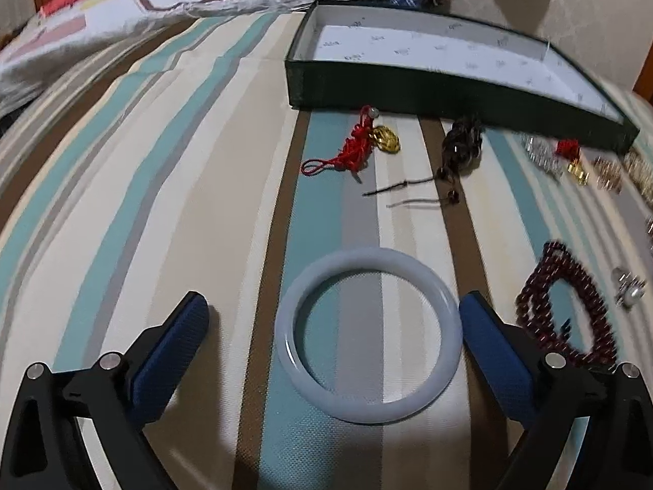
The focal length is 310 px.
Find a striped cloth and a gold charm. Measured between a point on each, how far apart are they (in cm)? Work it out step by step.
Striped cloth: pixel (153, 183), depth: about 15.7 cm
Gold charm: pixel (383, 138), depth: about 18.0 cm
Gap across the image: about 13.5 cm
Depth gap = 18.0 - 15.7 = 2.3 cm
Total distance = sqrt(gap across the image^2 + depth gap^2) = sqrt(13.5^2 + 2.3^2) = 13.7 cm
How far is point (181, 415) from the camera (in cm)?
8.5
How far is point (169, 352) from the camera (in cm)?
7.8
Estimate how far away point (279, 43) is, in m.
0.293
